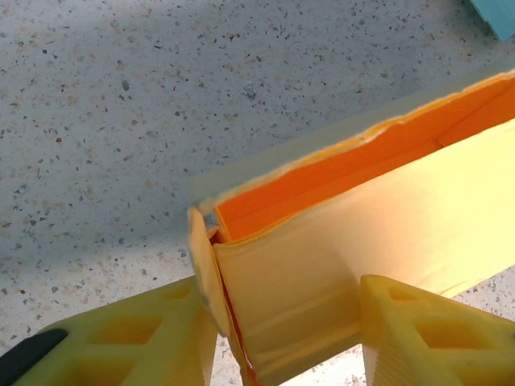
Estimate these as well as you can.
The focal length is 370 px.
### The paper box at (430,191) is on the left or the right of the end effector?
Right.

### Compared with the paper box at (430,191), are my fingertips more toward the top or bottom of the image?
Bottom.

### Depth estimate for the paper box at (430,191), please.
10.0 centimetres.

